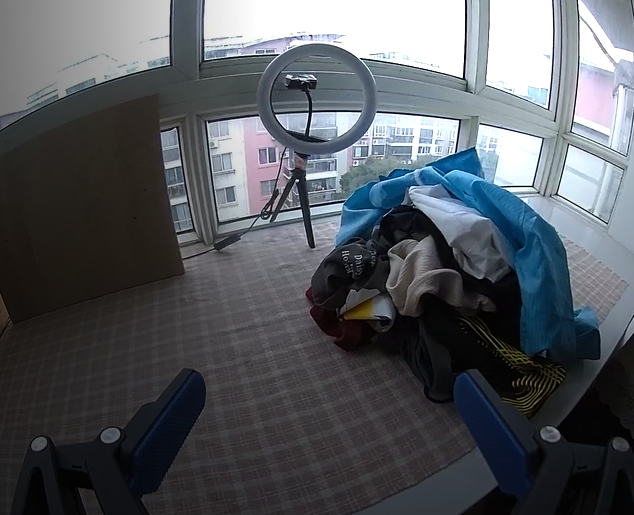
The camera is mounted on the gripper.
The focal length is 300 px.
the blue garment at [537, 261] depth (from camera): 296 mm
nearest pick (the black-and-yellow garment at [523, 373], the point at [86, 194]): the black-and-yellow garment at [523, 373]
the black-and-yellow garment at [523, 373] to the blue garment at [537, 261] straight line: 161 mm
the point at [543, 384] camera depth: 289 mm
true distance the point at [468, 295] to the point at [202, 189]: 613 mm
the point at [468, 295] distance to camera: 377 mm
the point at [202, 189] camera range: 680 mm
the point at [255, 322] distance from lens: 505 mm
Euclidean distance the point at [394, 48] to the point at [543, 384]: 888 mm
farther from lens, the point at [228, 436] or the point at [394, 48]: the point at [394, 48]
